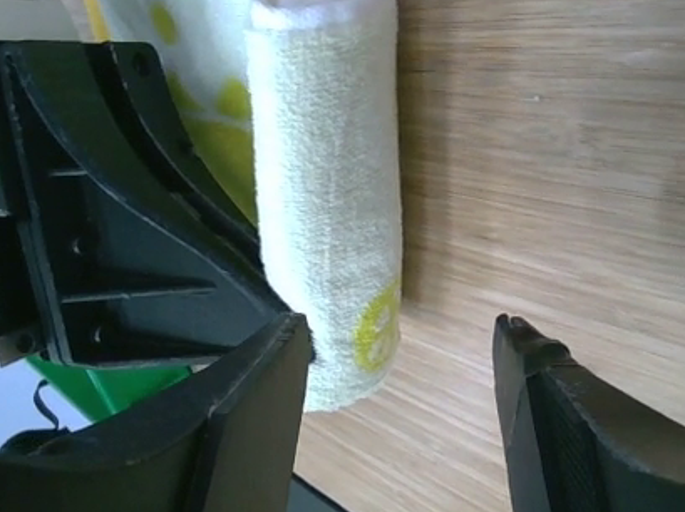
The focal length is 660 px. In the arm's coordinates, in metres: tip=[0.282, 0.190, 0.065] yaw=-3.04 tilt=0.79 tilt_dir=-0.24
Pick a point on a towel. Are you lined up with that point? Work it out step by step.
Towel: at (277, 52)
Going straight down, the gripper lands at: (535, 230)
Offset right in the picture ≈ -0.050 m
Offset up in the picture ≈ 0.048 m
Picture right, in the arm's axes = (cos(yaw), sin(yaw)) = (cos(-3.04), sin(-3.04)) = (-0.995, -0.101)
Picture up, in the arm's axes = (-sin(yaw), cos(yaw)) = (0.101, -0.995)
Move = offset right * picture right + offset up * picture up = -0.050 * (-0.995, -0.101) + 0.048 * (0.101, -0.995) = (0.055, -0.043) m
Target = tip + move = (0.282, 0.190) + (0.055, -0.043) = (0.337, 0.147) m
Distance to move = sqrt(0.055^2 + (-0.043)^2) = 0.070 m
Lined up (within 0.02 m)? 0.070 >= 0.02, so no
